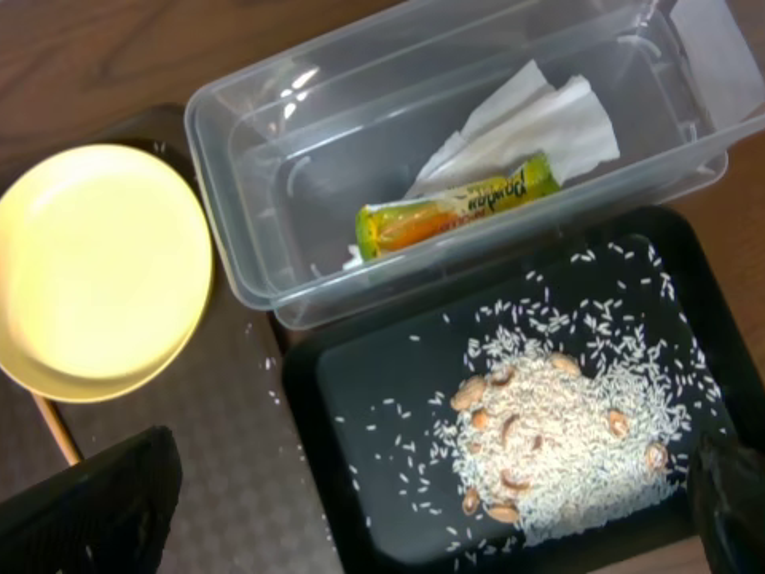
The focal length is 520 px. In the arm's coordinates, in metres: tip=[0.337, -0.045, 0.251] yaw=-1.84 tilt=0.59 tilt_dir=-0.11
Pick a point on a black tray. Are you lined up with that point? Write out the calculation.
Black tray: pixel (359, 365)
Spot straight below the gripper: (468, 396)
Error right in the picture ≈ -0.075 m
Error up in the picture ≈ 0.020 m
Picture right, in the arm's axes = (cos(yaw), sin(yaw)) = (cos(-1.84), sin(-1.84)) = (-0.266, -0.964)
Picture up, in the arm's axes = (-sin(yaw), cos(yaw)) = (0.964, -0.266)
Move = error right * picture right + error up * picture up = -0.075 * (-0.266, -0.964) + 0.020 * (0.964, -0.266) = (0.039, 0.067) m
Goal = tip + move = (0.337, -0.045) + (0.039, 0.067) = (0.376, 0.022) m
Distance to move = sqrt(0.039^2 + 0.067^2) = 0.078 m
Lined up (within 0.02 m)? 0.078 >= 0.02, so no
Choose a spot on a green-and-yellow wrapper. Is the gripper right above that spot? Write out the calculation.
Green-and-yellow wrapper: pixel (397, 224)
Spot straight below the gripper: (468, 396)
Error right in the picture ≈ -0.044 m
Error up in the picture ≈ 0.109 m
Picture right, in the arm's axes = (cos(yaw), sin(yaw)) = (cos(-1.84), sin(-1.84)) = (-0.266, -0.964)
Picture up, in the arm's axes = (-sin(yaw), cos(yaw)) = (0.964, -0.266)
Move = error right * picture right + error up * picture up = -0.044 * (-0.266, -0.964) + 0.109 * (0.964, -0.266) = (0.117, 0.013) m
Goal = tip + move = (0.337, -0.045) + (0.117, 0.013) = (0.454, -0.032) m
Distance to move = sqrt(0.117^2 + 0.013^2) = 0.118 m
Lined up (within 0.02 m)? 0.118 >= 0.02, so no
